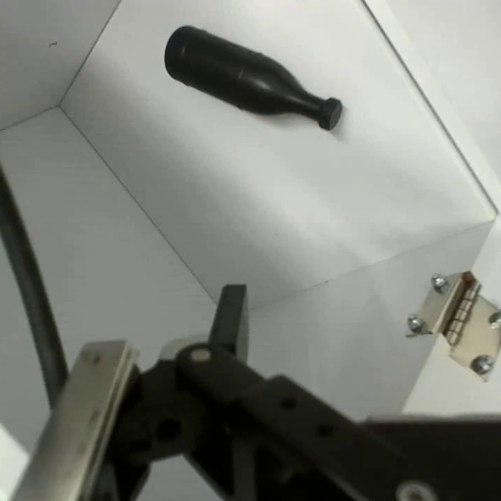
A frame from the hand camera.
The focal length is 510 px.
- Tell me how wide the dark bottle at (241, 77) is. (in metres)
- My estimate is 0.035 metres.
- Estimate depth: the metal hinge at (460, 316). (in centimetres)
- The depth is 23.2 centimetres.
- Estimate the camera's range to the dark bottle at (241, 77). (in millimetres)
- The camera is 294 millimetres from the dark bottle at (241, 77).
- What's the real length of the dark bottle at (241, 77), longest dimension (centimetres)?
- About 11.3 centimetres.
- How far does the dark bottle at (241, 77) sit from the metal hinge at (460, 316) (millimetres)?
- About 179 millimetres.
